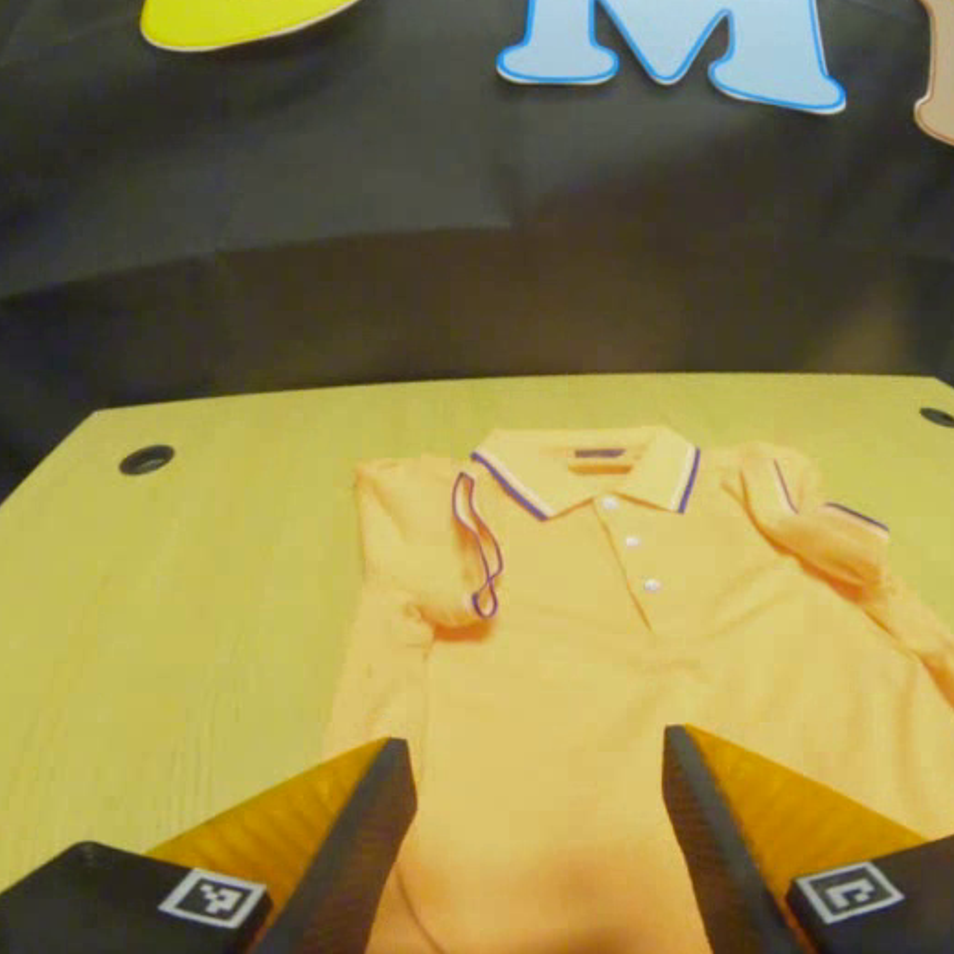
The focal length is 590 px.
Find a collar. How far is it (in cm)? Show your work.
Location: (533, 460)
Edge pixels: (493, 475), (697, 470)
Size in pixels = √((697 − 493)² + (475 − 470)²) = 204 px
Actual size ≈ 16.0 cm
Distance from the camera = focal length × actual size ÷ size in pixels = 590 × 16.0 ÷ 204 = 46.3 cm
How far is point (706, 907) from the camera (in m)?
0.085
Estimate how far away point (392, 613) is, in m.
0.314
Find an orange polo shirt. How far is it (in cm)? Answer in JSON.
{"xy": [633, 585], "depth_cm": 34.0}
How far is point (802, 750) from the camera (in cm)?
22.7
